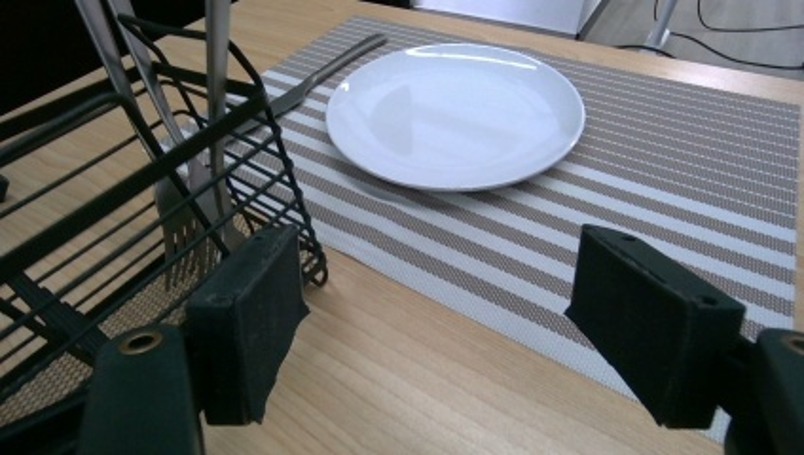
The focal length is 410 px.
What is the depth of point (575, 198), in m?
0.274
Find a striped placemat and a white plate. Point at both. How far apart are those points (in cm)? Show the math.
Striped placemat: at (677, 175), depth ≈ 28.0 cm
White plate: at (456, 118), depth ≈ 33.6 cm
Offset across the image ≈ 15.4 cm
Depth offset = 33.6 - 28.0 = 5.6 cm
Distance = √(offset across the image² + depth offset²) = √(15.4² + 5.6²) = 16.4 cm
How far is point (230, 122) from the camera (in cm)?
13.8
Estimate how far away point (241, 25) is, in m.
0.505
